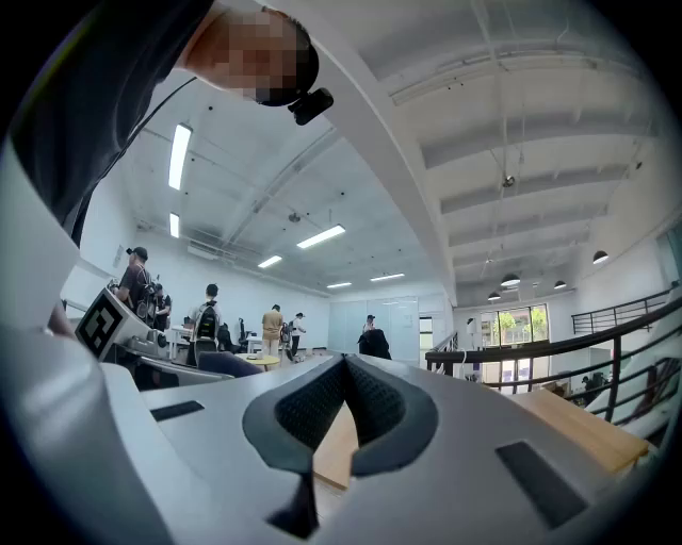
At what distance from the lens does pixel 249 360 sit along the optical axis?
1.624 metres
